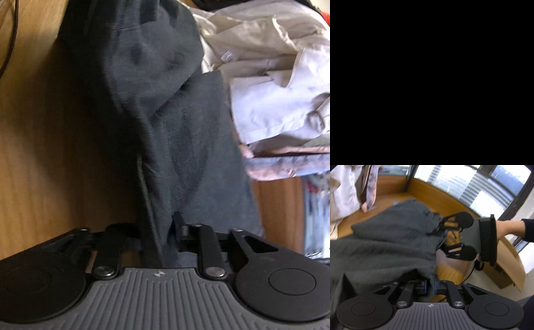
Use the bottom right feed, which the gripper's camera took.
From where the picture was taken, the surface at (390, 176) is about 36 cm away.
Along the camera's viewing axis, the surface at (380, 293) is 7 cm out.
Looking through the camera, the surface at (427, 173) is about 41 cm away.
Ranking the surface at (383, 198) and the surface at (410, 305) by depth, the farther comes out as the surface at (383, 198).
